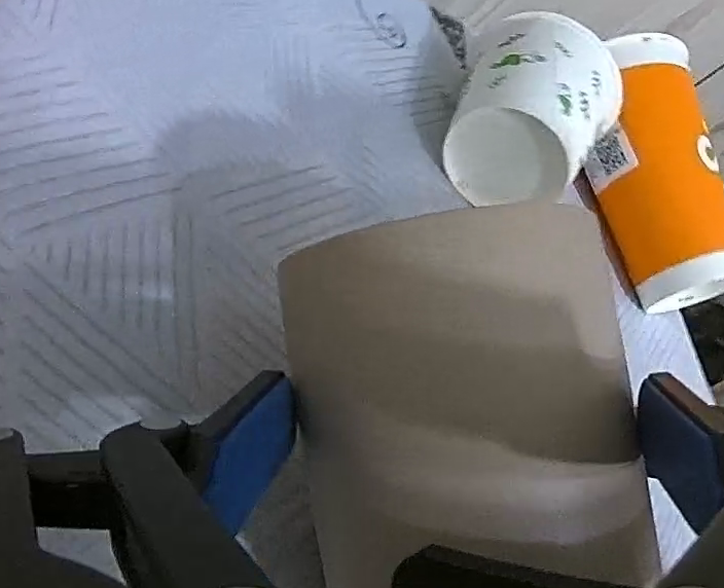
Input: Is point column 665, row 350 nearer to the camera than point column 461, row 372, or the other way round?
Output: point column 461, row 372
Input: How far does point column 620, row 187 lie from the point of view of this shot? Use inches. Digits only.
Output: 14.1
Input: With point column 172, row 537 as zero, what's the depth of point column 3, row 78? Use inches. Digits only.
Output: 3.8
Input: What's the camera depth reading for point column 542, row 191? Use inches. Digits only.
Output: 11.3
Input: Please tell me the depth of point column 275, row 134 as seen from the camera. Use inches. Digits only.
Output: 9.4
